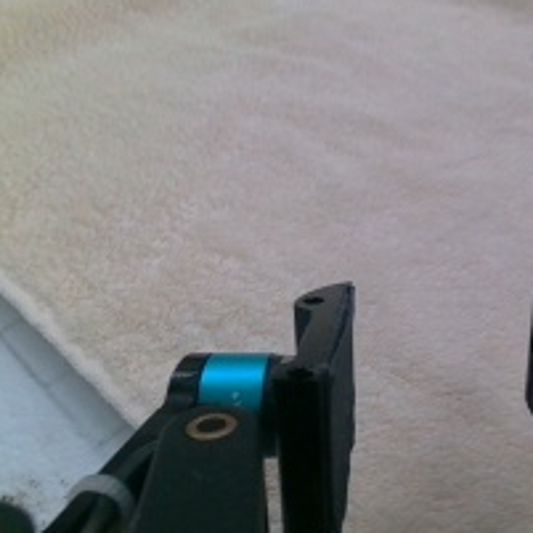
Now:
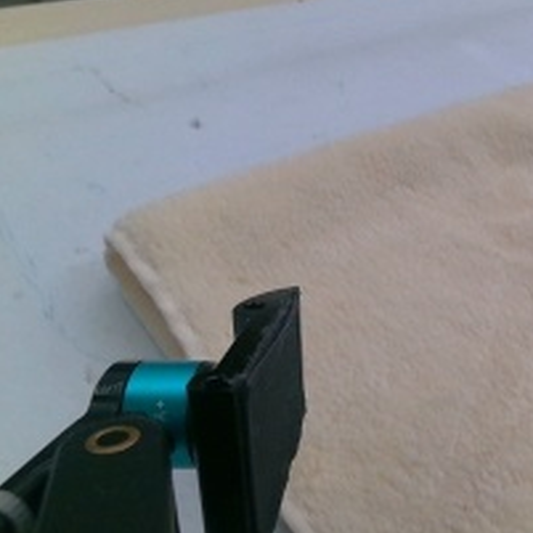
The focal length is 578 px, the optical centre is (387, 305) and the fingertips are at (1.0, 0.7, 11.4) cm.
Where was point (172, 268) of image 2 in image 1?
out of view
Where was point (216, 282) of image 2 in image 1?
out of view
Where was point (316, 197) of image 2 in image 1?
[33, 23]
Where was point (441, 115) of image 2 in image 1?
out of view
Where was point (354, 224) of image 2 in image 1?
[80, 43]
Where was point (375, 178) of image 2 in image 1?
[103, 5]
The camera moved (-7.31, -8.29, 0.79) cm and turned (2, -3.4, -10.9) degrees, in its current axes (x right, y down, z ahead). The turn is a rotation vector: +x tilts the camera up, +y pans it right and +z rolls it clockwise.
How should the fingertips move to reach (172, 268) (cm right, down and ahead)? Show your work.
Same point in image 1: out of view, so can't triangulate
Depth by eye ≈ 19.0 cm
Right of the camera = (x - centre x) · depth / focal length = (172 - 387) · 19.0 / 578 = -7.1 cm
Down from the camera = (y - centre y) · depth / focal length = (268 - 305) · 19.0 / 578 = -1.2 cm
From the fingertips = (right, down, depth) - fingertips = (-7.1, -1.2, 19.0) - (1.0, 0.7, 11.4) = (-8.1, -1.9, 7.6) cm
If I closed now, would that point be between the fingertips? no
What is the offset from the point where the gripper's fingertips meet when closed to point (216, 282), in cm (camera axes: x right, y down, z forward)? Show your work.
Same point in image 1: out of view, so can't triangulate
Depth by eye ≈ 19.3 cm
Right of the camera = (x - centre x) · depth / focal length = (216 - 387) · 19.3 / 578 = -5.7 cm
Down from the camera = (y - centre y) · depth / focal length = (282 - 305) · 19.3 / 578 = -0.8 cm
From the fingertips = (right, down, depth) - fingertips = (-5.7, -0.8, 19.3) - (1.0, 0.7, 11.4) = (-6.7, -1.5, 7.9) cm
If I closed now, would that point be between the fingertips? no
